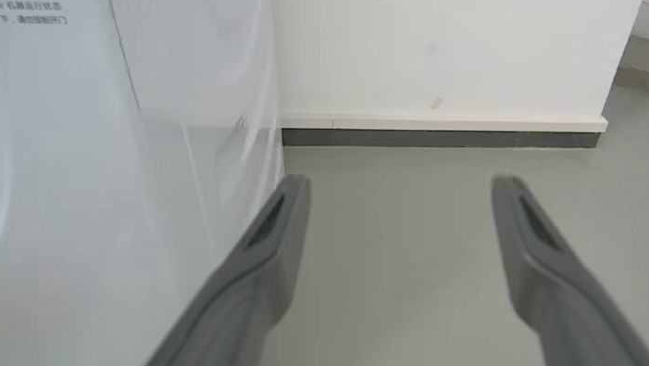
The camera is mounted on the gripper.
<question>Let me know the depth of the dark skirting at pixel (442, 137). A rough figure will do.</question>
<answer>Roughly 97 cm.</answer>
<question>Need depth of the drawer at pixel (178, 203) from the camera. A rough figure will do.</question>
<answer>I don't see the drawer anywhere in the frame.</answer>
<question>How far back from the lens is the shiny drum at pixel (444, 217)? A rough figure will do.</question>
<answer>I can't see the shiny drum here.</answer>
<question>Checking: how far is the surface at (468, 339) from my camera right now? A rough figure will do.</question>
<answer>Roughly 62 cm.</answer>
